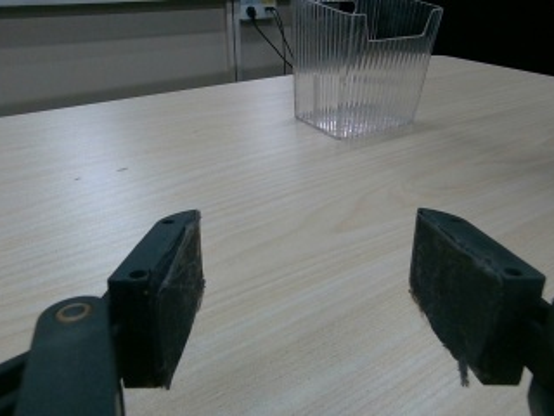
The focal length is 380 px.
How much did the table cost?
Can't tell from the photo.
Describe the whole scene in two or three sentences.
A pale wood-grain tabletop fills most of the view, with a clear, ribbed plastic container standing toward the back. Two dark, worn gripper fingers reach in from the lower left and lower right. Behind the table are a greyish wall or panel and some black cables plugged into an outlet.
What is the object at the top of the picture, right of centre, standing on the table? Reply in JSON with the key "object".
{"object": "clear ribbed plastic container"}
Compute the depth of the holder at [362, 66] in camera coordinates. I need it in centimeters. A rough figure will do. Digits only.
34
